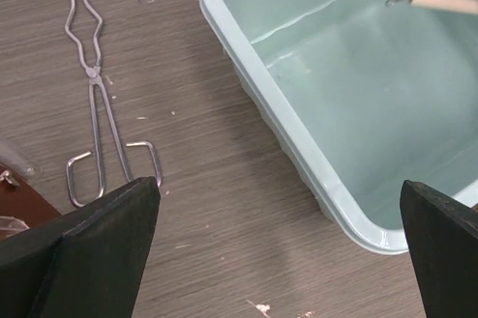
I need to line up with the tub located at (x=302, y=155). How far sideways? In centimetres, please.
1.3 centimetres to the right.
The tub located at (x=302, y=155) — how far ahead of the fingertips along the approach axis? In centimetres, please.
6.2 centimetres.
